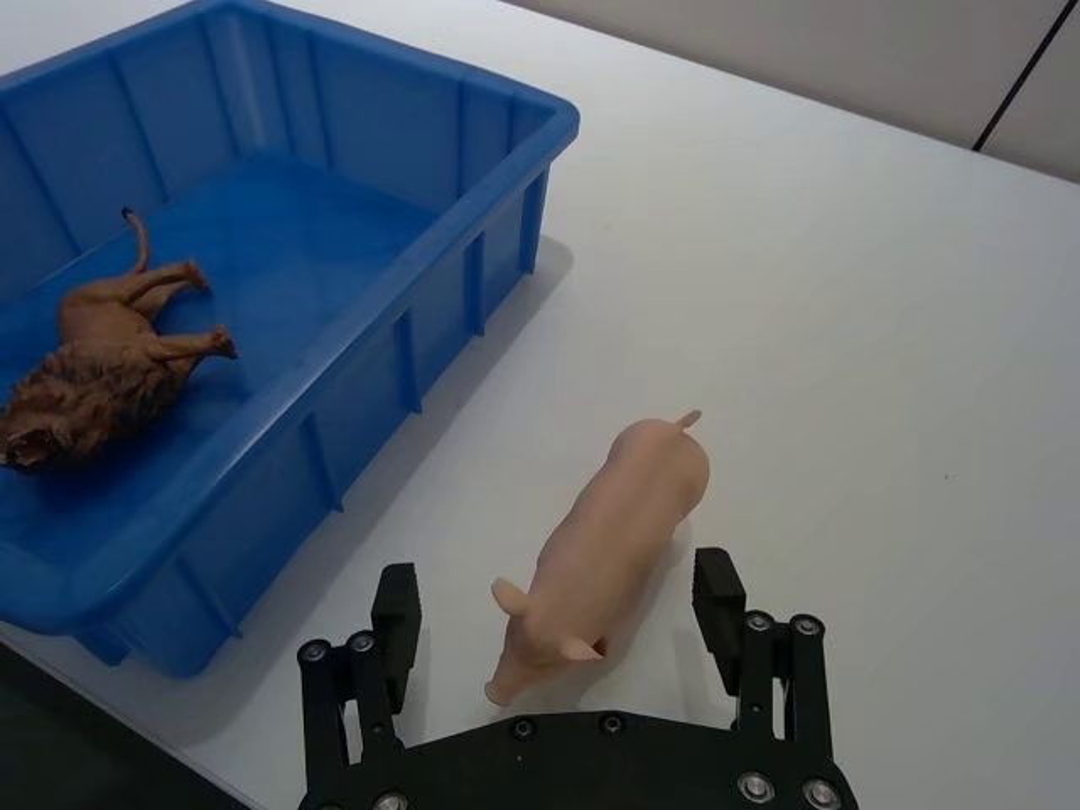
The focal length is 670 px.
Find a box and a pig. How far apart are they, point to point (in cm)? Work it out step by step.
Box: pixel (422, 321), depth ≈ 22.0 cm
Pig: pixel (608, 542), depth ≈ 16.7 cm
Gap across the image ≈ 8.4 cm
Depth gap = 22.0 - 16.7 = 5.3 cm
Total distance = √(gap across the image² + depth gap²) = √(8.4² + 5.3²) = 9.9 cm
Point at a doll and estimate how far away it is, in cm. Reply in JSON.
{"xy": [110, 363], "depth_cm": 21.3}
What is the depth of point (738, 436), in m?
0.258
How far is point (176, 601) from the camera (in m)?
0.156
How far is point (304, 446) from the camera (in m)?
0.180
